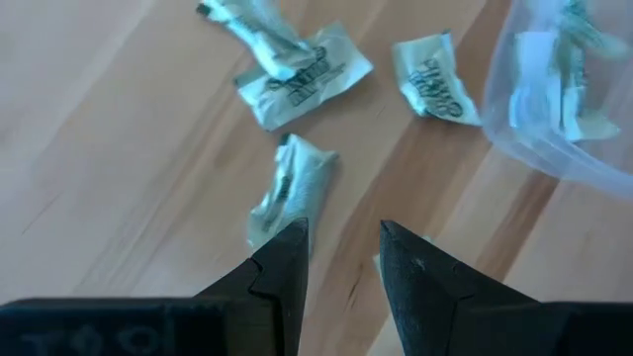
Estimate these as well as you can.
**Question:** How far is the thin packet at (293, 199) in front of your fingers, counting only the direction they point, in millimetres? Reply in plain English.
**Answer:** The approach-axis offset between the TCP and the thin packet at (293, 199) is 42 millimetres.

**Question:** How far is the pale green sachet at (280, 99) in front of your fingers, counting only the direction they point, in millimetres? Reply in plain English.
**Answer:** The approach-axis offset between the TCP and the pale green sachet at (280, 99) is 57 millimetres.

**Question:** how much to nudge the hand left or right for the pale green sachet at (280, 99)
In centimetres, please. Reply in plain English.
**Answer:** Lining my fingers up with the pale green sachet at (280, 99) takes a sideways move of 2.8 centimetres to the left.

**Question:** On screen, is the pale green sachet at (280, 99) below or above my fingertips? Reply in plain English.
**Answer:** The pale green sachet at (280, 99) appears above the fingertips in the image.

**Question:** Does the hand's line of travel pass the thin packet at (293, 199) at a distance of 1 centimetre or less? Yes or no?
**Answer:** no

